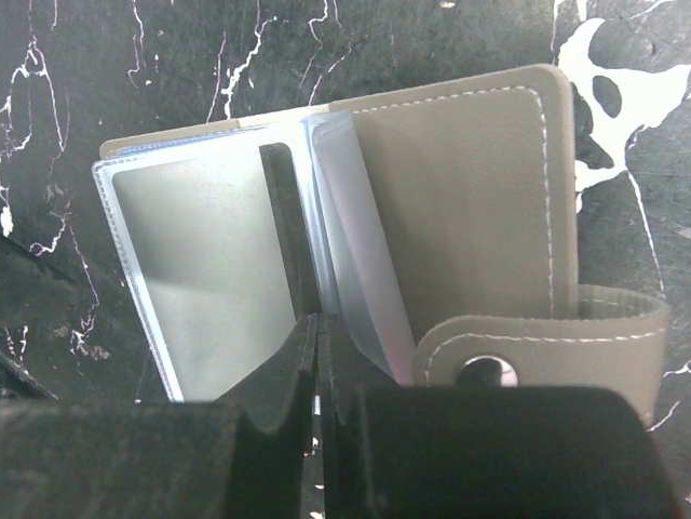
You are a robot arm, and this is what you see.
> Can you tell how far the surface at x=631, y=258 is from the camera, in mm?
Approximately 118 millimetres
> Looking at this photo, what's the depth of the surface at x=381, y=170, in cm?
Approximately 13.4 centimetres
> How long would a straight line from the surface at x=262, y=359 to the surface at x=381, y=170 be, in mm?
Approximately 74 millimetres
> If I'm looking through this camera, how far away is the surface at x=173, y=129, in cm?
Approximately 15.8 centimetres
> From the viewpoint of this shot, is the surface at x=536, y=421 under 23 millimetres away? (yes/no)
No
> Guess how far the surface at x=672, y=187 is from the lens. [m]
Approximately 0.110 metres
